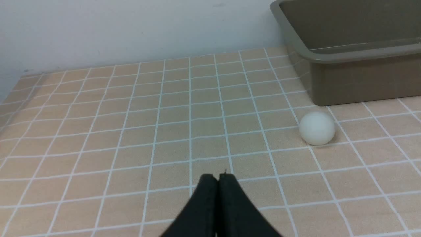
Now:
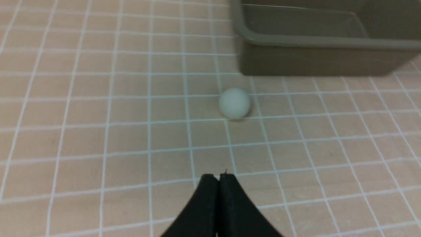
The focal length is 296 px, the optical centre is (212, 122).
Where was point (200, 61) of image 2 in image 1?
[272, 100]
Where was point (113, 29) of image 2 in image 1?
[188, 87]
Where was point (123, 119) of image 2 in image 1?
[204, 156]
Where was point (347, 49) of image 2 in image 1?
out of view
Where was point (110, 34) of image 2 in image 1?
[185, 91]
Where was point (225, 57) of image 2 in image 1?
[295, 94]
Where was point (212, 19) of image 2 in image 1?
[277, 68]
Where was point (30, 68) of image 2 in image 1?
[120, 124]
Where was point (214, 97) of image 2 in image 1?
[293, 129]
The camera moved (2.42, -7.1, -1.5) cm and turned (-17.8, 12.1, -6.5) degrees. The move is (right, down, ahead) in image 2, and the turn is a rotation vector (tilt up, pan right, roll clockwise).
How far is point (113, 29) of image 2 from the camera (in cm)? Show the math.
In image 1: (188, 87)
Lens distortion: small
Without the rotation = (188, 87) rotated by (17.8, -12.1, 6.5) degrees = (128, -24)
Parallax in y = -24 - 29 = -53 px
Pixels from centre = -24 - 122 = -146 px
Depth = (focal length * move down - pixels from centre * move ahead) / parallax = (296 * (-7.1) - (-146) * (-1.5)) / (-53) = (-2101.6 - 219) / (-53) = -2320.6 / (-53) = 43.8 cm
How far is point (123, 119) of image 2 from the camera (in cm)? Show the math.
In image 1: (204, 156)
Lens distortion: small
Without the rotation = (204, 156) rotated by (17.8, -12.1, 6.5) degrees = (141, 58)
Parallax in y = 58 - 119 = -61 px
Pixels from centre = 58 - 122 = -64 px
Depth = (focal length * move down - pixels from centre * move ahead) / parallax = (296 * (-7.1) - (-64) * (-1.5)) / (-61) = (-2101.6 - 96) / (-61) = -2197.6 / (-61) = 36.0 cm
